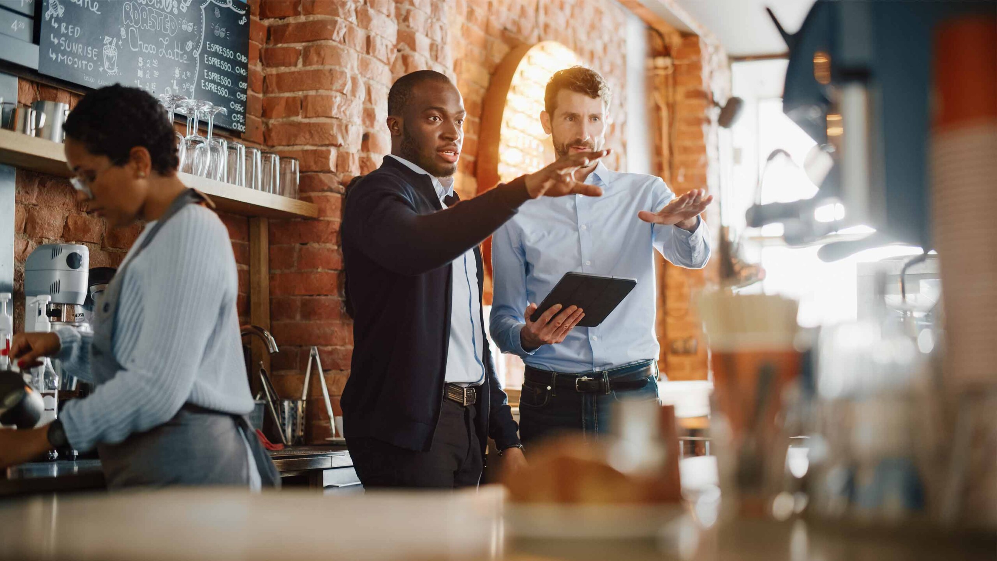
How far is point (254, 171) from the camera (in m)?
2.865
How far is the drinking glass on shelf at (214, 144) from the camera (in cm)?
268.9
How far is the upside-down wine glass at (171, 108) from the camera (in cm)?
258.4
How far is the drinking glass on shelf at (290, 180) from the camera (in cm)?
300.4
